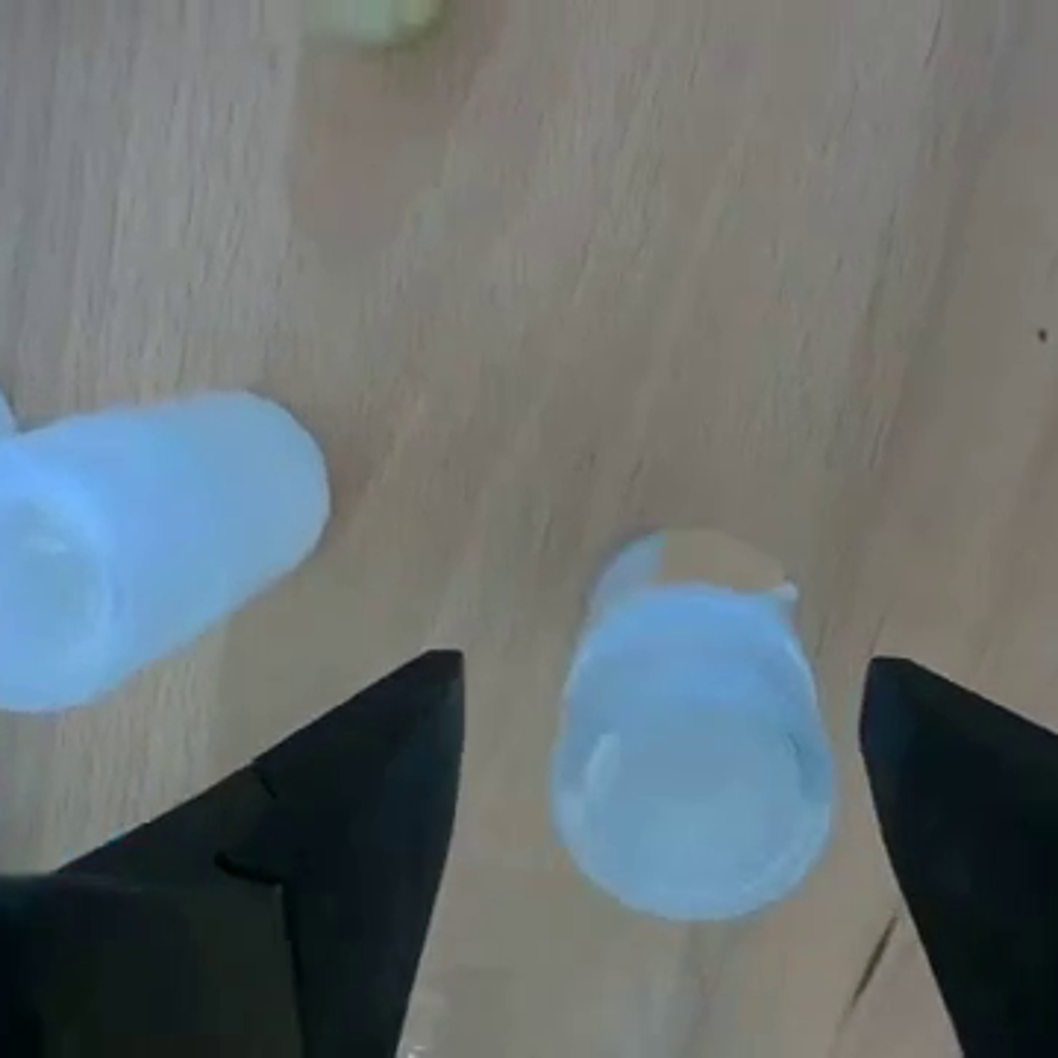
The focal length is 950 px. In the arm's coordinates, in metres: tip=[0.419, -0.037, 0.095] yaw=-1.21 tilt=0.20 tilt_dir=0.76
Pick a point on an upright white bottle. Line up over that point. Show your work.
Upright white bottle: at (692, 747)
Going straight down, the gripper lands at: (670, 702)
Error right in the picture: about 0.002 m
Error up in the picture: about -0.002 m
Picture right, in the arm's axes = (cos(yaw), sin(yaw)) = (cos(-1.21), sin(-1.21)) = (0.353, -0.936)
Picture up, in the arm's axes = (-sin(yaw), cos(yaw)) = (0.936, 0.353)
Move = error right * picture right + error up * picture up = 0.002 * (0.353, -0.936) + (-0.002) * (0.936, 0.353) = (-0.001, -0.003) m
Target = tip + move = (0.419, -0.037) + (-0.001, -0.003) = (0.418, -0.040) m
Distance to move = sqrt((-0.001)^2 + (-0.003)^2) = 0.003 m
Lined up before the move (within 0.02 m)? 0.003 < 0.02, so yes
